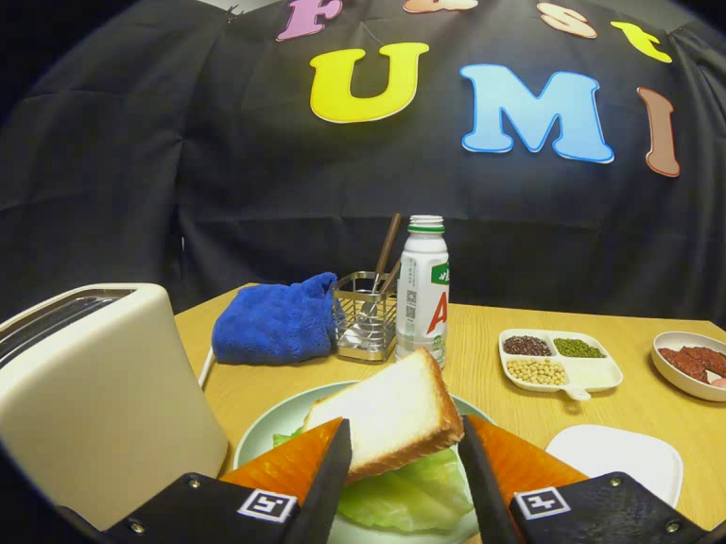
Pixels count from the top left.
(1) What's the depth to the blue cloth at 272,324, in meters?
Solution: 0.396 meters
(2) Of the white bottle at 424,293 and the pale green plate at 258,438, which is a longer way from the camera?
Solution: The white bottle
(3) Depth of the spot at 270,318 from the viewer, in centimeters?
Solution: 40.7 centimeters
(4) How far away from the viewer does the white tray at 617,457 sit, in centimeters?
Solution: 14.1 centimeters
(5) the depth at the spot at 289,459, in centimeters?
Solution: 9.6 centimeters
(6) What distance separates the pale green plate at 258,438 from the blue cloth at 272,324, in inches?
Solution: 7.9 inches
